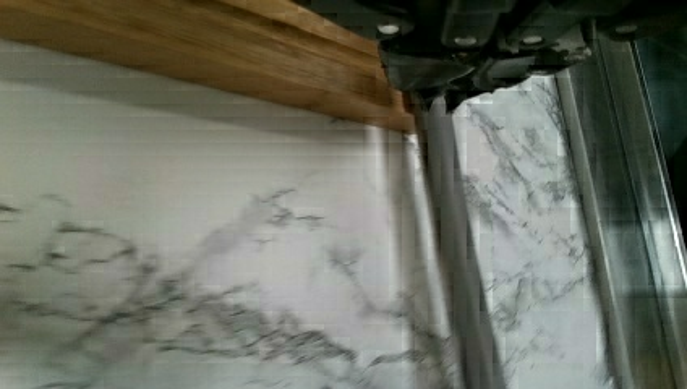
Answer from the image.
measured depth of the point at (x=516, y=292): 279 mm
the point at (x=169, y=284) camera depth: 163 mm
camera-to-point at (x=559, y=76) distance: 364 mm
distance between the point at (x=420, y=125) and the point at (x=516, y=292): 121 mm
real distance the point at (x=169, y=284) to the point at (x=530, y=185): 230 mm
